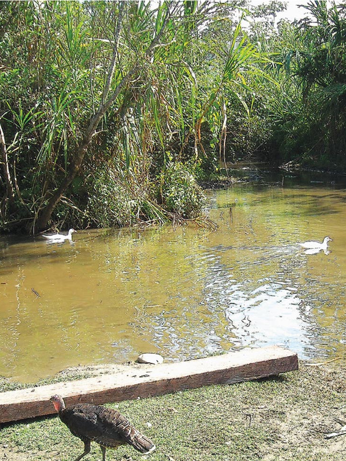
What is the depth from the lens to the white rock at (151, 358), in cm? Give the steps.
Edges: (137, 357), (163, 359)
True span across the view ≈ 22.7 cm
Span in pixels = √((163 - 137)² + (359 - 357)²) = 26 px
Focal length ≈ 600 px
Depth = focal length × true span / span in pixels = 600 × 22.7 / 26 = 523.8 cm
